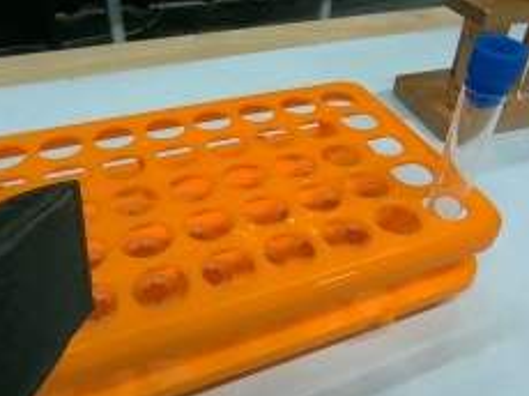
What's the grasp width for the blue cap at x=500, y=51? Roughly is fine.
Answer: 14 millimeters.
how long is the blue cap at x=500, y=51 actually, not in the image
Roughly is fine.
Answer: 22 millimeters.
